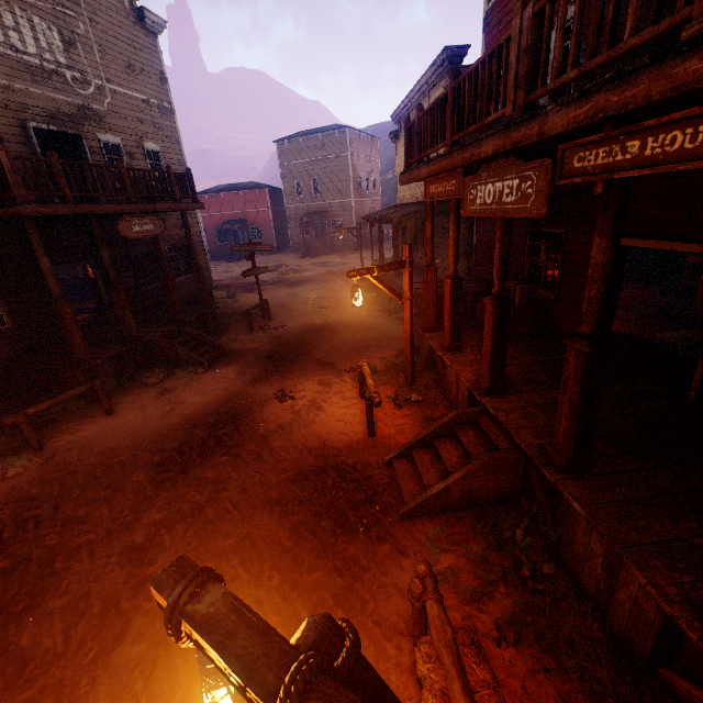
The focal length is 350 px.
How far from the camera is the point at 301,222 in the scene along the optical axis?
35.8 m

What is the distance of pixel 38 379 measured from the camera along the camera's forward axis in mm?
9719

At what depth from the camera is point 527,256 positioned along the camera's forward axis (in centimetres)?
920

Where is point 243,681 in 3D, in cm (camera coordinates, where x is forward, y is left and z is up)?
(91, 28, -86)

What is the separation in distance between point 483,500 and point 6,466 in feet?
28.8

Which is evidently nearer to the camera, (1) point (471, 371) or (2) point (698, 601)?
(2) point (698, 601)

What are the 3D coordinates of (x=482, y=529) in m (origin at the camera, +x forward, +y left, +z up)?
(4.75, -1.77, -2.41)

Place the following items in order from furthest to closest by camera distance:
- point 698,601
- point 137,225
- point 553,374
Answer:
point 137,225 → point 553,374 → point 698,601

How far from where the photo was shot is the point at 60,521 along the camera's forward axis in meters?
5.53

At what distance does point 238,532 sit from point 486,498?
3581 millimetres

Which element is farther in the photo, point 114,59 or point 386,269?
point 114,59

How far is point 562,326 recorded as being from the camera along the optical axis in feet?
26.7

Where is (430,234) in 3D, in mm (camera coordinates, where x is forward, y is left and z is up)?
(8641, -1931, 2876)

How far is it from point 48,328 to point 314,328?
8.43 meters

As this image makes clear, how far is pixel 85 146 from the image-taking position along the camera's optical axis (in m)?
11.8

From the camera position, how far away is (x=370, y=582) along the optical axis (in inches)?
167

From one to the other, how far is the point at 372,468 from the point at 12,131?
13.5 meters

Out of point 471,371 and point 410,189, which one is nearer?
point 471,371

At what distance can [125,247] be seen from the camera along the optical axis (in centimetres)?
1348

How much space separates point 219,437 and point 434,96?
15.1 meters

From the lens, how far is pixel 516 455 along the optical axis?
477 centimetres

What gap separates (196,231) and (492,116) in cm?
1620

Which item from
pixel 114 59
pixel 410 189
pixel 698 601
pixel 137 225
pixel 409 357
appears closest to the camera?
pixel 698 601
